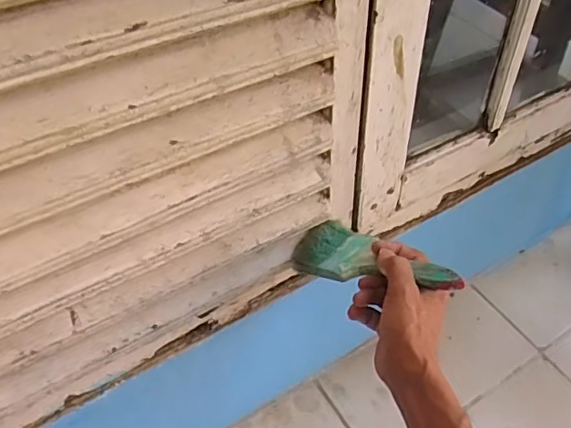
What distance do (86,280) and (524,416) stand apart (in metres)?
0.672

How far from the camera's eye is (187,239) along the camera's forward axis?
1.585 feet

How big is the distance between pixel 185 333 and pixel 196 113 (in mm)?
266

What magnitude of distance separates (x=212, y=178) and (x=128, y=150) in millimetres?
80

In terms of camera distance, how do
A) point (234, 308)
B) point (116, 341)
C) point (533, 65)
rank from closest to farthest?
point (116, 341), point (234, 308), point (533, 65)

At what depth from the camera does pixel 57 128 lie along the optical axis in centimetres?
34.8

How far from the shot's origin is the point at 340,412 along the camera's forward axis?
77.2 centimetres

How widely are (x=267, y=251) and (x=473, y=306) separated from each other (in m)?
0.473

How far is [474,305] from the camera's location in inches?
34.49

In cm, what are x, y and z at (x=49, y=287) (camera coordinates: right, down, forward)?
(-18.7, 5.8, 43.9)

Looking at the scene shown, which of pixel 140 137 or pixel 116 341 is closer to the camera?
pixel 140 137

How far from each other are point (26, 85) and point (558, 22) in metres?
0.829

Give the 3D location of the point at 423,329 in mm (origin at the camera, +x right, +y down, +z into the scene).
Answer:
(117, 98, 451)

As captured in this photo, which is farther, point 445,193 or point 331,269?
point 445,193

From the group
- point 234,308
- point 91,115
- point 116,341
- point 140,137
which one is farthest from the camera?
point 234,308

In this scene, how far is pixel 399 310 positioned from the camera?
458 millimetres

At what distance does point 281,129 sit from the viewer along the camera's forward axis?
47.4cm

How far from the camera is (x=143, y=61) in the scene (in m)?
0.367

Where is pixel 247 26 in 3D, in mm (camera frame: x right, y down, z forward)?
(-28, -137, 391)

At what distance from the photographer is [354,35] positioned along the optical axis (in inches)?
17.27

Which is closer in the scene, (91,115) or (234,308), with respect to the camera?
(91,115)

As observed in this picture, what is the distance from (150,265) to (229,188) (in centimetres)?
9.8

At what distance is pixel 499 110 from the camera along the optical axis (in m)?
0.633
